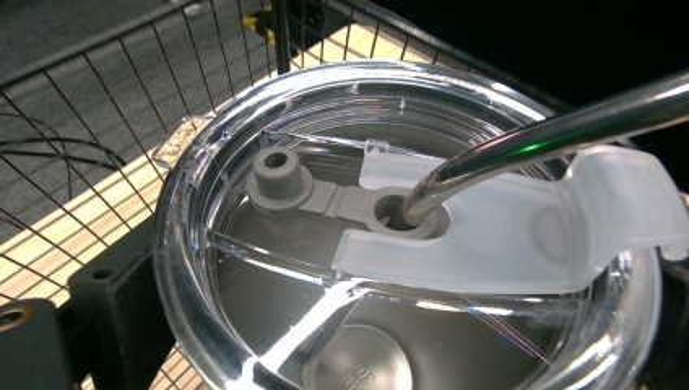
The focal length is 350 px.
- lens-to-pixel <39, 228> distance: 25.1 cm.
- pixel <8, 262> observed depth: 23.6 cm.
- pixel <88, 215> depth value: 26.0 cm.
- distance camera to pixel <8, 264>: 23.5 cm.
- front-most of pixel <121, 187>, pixel <39, 255>: Pixel <39, 255>.
- distance from pixel <121, 187> to pixel <8, 262>: 8.2 cm.
- distance camera to pixel <85, 203>: 26.6 cm.
